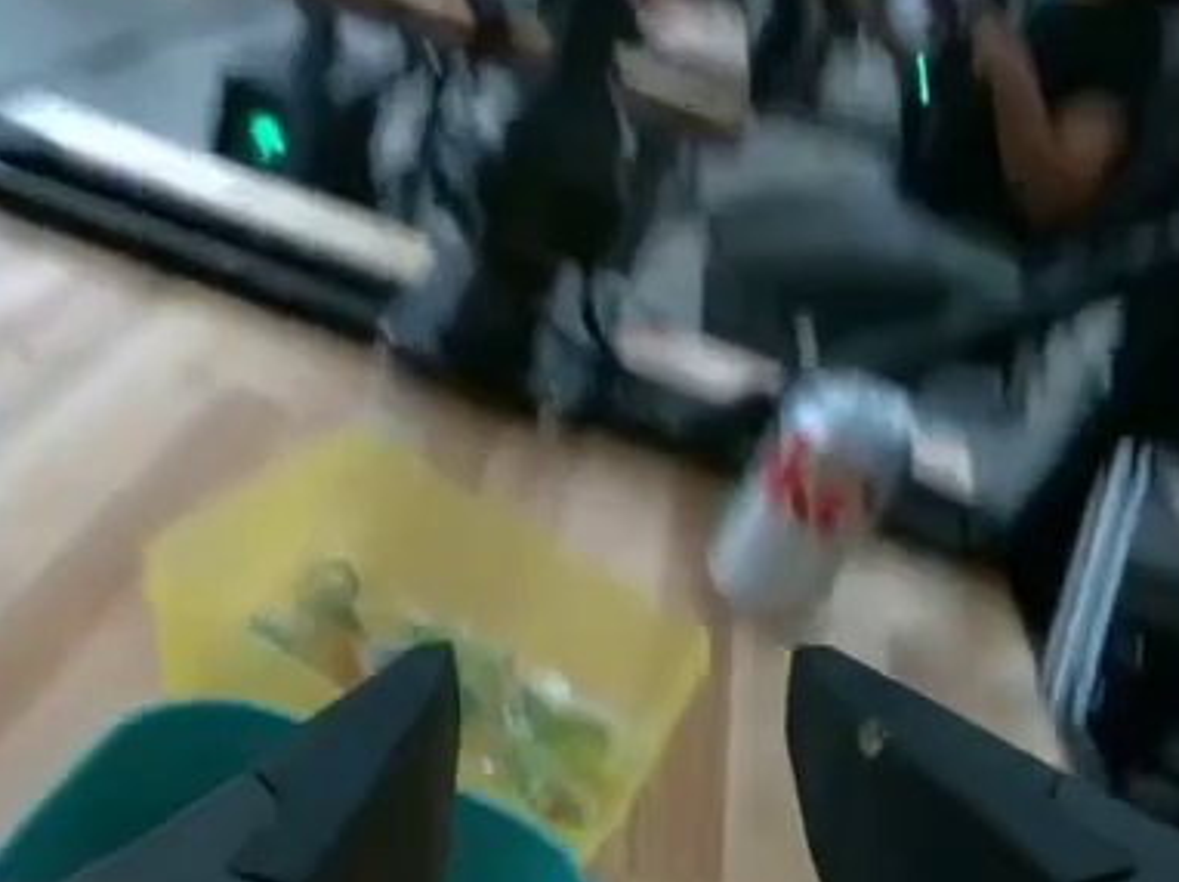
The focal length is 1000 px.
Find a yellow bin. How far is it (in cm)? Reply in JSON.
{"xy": [458, 565], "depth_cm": 43.1}
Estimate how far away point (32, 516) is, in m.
0.430
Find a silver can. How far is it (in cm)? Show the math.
Position in the image: (834, 454)
Edge pixels: (750, 612), (878, 380)
Span in the image = sqrt((878 - 750)**2 + (612 - 380)**2) = 265 px
Actual span ~ 13.2 cm
Distance from the camera = focal length * actual span / span in the image = 1000 * 13.2 / 265 = 49.8 cm
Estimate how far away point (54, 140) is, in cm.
67.7
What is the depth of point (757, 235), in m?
2.004
